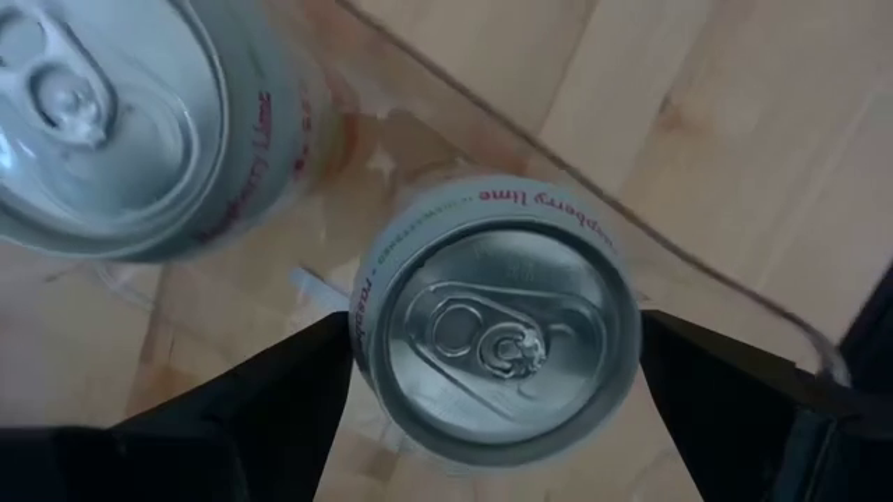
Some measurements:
Distance from the fingertips to the silver can located at x=497, y=332: 16 mm.
